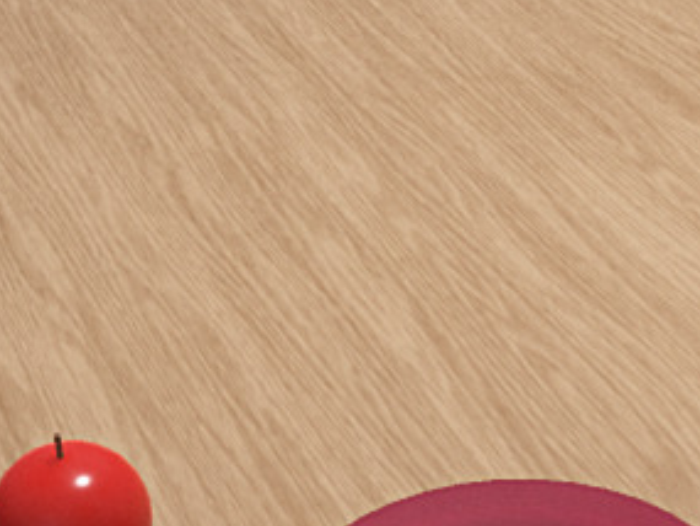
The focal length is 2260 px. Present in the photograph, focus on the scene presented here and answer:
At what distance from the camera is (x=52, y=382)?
1.007 metres

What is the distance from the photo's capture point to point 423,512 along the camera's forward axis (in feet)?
2.854

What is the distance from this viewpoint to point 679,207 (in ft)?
3.639

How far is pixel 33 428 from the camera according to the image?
3.197 ft

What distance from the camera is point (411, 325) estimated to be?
1028 mm
